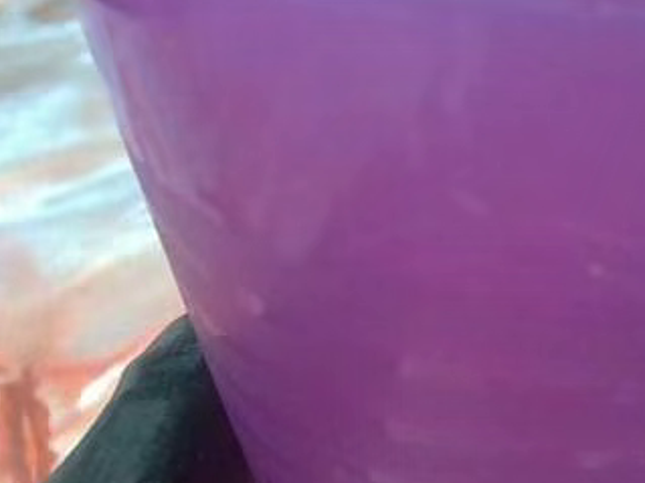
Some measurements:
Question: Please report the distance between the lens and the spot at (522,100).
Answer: 4.8 cm.

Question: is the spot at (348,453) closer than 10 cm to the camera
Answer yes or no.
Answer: Yes.

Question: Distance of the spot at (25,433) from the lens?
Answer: 20.5 cm.

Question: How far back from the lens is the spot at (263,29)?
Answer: 5.1 cm.

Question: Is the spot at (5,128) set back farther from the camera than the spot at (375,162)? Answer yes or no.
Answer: Yes.

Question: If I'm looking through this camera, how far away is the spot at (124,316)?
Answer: 24.3 cm.

